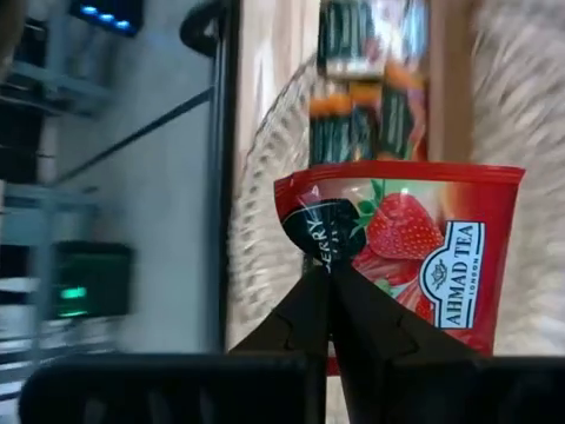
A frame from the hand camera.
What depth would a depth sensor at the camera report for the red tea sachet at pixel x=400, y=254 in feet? 0.3 feet.
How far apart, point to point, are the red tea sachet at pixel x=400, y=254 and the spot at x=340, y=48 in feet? 0.6 feet.
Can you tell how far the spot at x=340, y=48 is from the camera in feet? 0.8 feet.
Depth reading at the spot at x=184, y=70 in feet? 7.8 feet.
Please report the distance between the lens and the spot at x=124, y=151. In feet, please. 9.6 feet.
